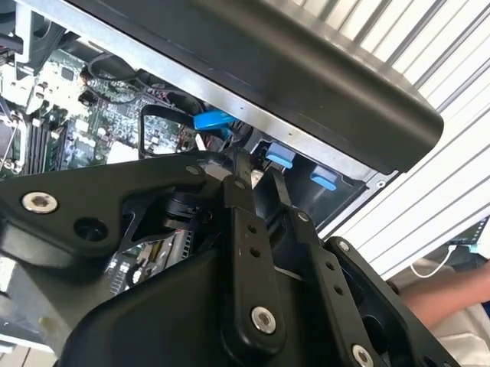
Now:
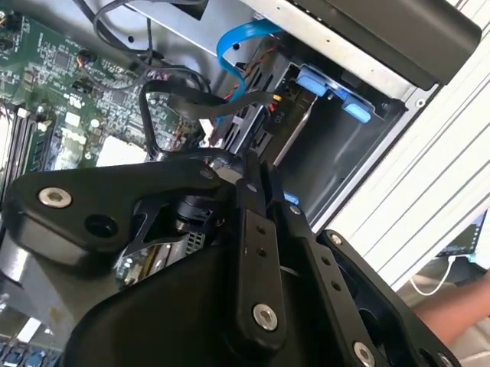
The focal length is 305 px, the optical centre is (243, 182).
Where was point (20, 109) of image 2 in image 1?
[34, 119]
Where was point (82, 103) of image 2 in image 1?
[89, 112]
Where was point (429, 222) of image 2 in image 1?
[425, 225]
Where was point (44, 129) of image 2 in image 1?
[56, 137]
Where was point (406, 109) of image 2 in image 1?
[367, 188]
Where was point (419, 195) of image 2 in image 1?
[416, 201]
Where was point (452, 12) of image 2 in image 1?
[416, 108]
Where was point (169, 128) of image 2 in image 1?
[171, 137]
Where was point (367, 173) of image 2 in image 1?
[332, 230]
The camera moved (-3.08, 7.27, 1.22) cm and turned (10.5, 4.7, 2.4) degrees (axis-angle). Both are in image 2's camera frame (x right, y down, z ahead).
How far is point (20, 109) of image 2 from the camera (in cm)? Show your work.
In image 1: (34, 119)
Lens distortion: small
Corrected for the turn = (34, 119) rotated by (-10.5, -4.7, -2.4) degrees = (-2, 183)
Disparity in y = 183 - 109 = 74 px
Pixels from centre = 183 - 182 = 1 px
Depth = (focal length * move down - pixels from centre * move ahead) / disparity = (305 * 7.27 - 1 * 1.22) / 74 = (2217.35 - 1.22) / 74 = 2216.13 / 74 = 29.9 cm
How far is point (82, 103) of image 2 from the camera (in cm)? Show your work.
In image 1: (89, 112)
Lens distortion: small
Corrected for the turn = (89, 112) rotated by (-10.5, -4.7, -2.4) degrees = (59, 174)
Disparity in y = 174 - 103 = 71 px
Pixels from centre = 174 - 182 = -8 px
Depth = (focal length * move down - pixels from centre * move ahead) / disparity = (305 * 7.27 - (-8) * 1.22) / 71 = (2217.35 - (-9.76)) / 71 = 2227.11 / 71 = 31.4 cm
